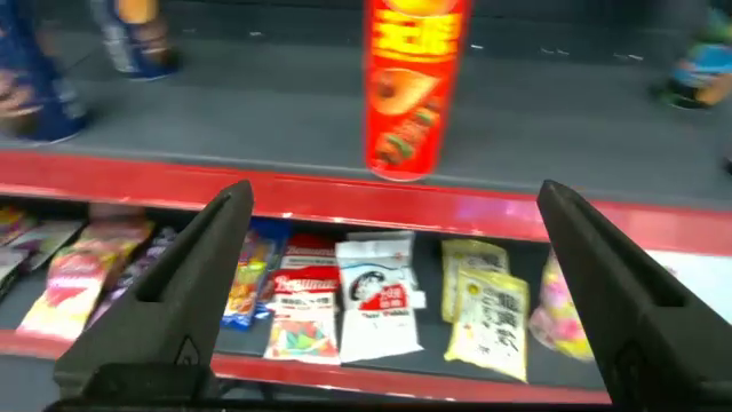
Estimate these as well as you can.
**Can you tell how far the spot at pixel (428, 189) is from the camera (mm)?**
325 mm

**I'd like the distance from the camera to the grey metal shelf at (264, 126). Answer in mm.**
386 mm

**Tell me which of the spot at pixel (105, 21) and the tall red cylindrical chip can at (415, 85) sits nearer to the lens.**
The tall red cylindrical chip can at (415, 85)

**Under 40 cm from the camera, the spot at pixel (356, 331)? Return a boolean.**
False

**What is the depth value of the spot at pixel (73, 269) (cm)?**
70.8 cm

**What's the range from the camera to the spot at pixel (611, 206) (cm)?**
32.3 cm

